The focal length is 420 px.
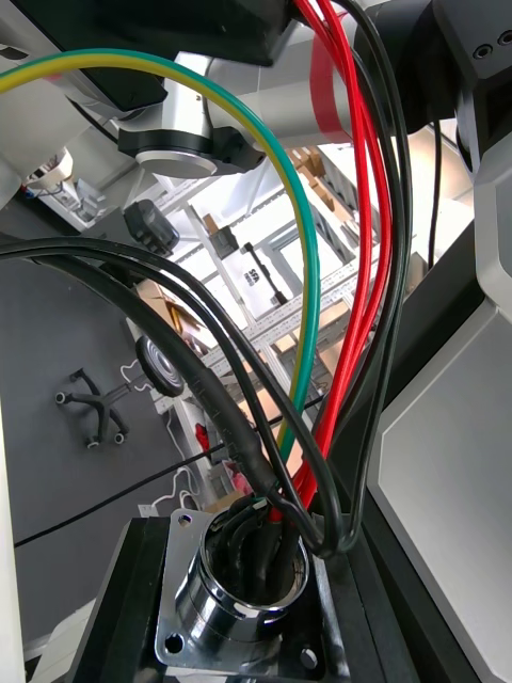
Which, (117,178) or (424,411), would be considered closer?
(424,411)

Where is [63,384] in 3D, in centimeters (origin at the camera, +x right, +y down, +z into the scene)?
(-87.2, 20.7, 192.5)

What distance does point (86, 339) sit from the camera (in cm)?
233.7

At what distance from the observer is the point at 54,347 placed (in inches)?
79.46

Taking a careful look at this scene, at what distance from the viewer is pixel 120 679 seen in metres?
0.07

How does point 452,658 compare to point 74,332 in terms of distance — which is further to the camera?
point 74,332

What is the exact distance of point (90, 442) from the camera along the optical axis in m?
1.86

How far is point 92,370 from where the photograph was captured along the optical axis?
2.21 meters

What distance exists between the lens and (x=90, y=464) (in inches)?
70.52

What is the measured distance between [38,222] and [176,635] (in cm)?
272.3

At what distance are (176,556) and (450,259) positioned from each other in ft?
0.61

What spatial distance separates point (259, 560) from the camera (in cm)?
8.9

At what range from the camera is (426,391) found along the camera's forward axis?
0.18 metres

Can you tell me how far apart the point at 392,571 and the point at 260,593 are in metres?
0.12

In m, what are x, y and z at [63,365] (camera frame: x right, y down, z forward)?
(-0.909, 0.123, 2.006)

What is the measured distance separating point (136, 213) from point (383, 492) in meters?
2.75

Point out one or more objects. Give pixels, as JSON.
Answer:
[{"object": "harness", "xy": [308, 320]}]

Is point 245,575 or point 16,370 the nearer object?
point 245,575
